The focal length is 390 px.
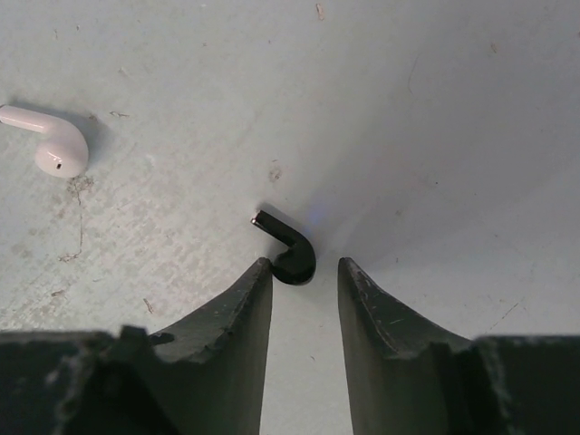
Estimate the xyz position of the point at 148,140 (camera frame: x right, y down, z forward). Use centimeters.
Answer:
(-4.8, -2.7, 13.5)

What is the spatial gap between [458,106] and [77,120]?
12.8 centimetres

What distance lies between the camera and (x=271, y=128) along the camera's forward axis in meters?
0.132

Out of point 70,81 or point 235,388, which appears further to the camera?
point 70,81

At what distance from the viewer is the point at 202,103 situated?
0.427ft

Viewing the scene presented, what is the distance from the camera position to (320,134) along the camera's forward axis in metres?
0.132

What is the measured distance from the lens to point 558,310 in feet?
0.508

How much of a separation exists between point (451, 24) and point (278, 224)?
0.087 metres

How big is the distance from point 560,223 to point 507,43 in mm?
69

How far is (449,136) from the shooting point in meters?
0.130

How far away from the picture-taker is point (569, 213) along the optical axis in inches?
5.46

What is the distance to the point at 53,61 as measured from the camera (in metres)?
0.127

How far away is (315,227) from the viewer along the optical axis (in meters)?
0.146

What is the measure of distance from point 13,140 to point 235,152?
0.077 meters

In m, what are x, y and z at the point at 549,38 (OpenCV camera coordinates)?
(0.081, -0.056, 0.117)

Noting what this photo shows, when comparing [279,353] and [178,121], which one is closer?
[178,121]

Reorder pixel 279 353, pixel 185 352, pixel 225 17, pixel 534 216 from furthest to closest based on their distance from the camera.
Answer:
1. pixel 279 353
2. pixel 534 216
3. pixel 225 17
4. pixel 185 352
